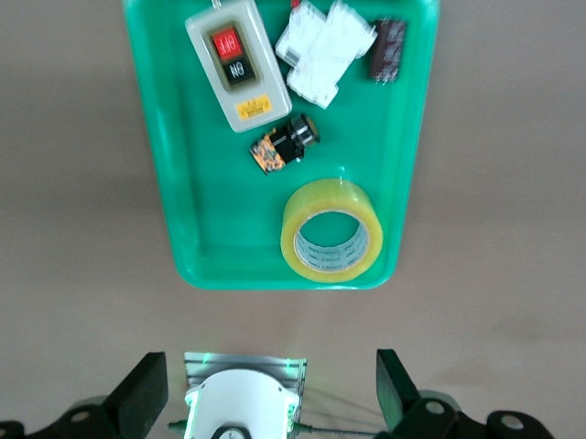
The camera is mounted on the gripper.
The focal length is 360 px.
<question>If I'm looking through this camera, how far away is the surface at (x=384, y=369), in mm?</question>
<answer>Around 134 mm</answer>
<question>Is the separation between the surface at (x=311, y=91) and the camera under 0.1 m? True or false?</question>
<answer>False</answer>
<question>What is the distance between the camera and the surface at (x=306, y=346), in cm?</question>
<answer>Around 54.3 cm</answer>
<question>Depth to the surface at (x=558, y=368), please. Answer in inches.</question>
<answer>Around 22.4 in</answer>
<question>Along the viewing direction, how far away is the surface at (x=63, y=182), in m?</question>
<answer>Around 0.402 m</answer>
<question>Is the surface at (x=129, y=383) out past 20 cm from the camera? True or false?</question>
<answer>False</answer>
